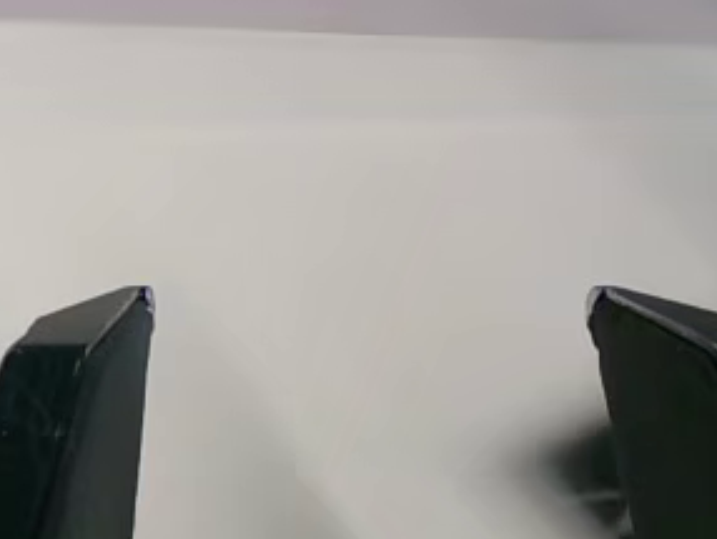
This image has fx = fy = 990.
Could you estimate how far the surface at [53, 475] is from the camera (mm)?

65 mm

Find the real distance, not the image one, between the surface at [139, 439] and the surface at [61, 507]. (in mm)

34 mm

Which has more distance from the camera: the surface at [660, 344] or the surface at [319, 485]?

the surface at [319, 485]

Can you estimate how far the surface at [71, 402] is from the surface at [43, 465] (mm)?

6 mm

